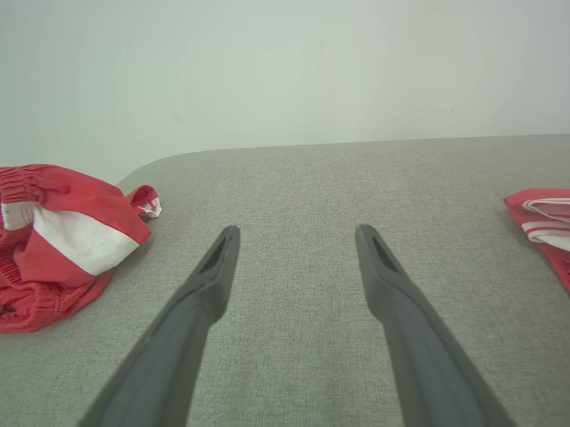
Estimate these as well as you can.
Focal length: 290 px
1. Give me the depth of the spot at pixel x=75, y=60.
23.4in
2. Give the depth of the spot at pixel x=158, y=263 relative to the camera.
10.3in
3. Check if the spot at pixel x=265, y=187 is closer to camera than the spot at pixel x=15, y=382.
No
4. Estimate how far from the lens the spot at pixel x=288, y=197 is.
12.6in
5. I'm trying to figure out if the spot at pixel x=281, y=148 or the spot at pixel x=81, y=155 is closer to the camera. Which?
The spot at pixel x=281, y=148
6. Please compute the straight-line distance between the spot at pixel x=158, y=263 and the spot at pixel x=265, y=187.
5.9in
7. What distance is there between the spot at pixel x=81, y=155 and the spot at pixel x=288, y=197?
25.2in
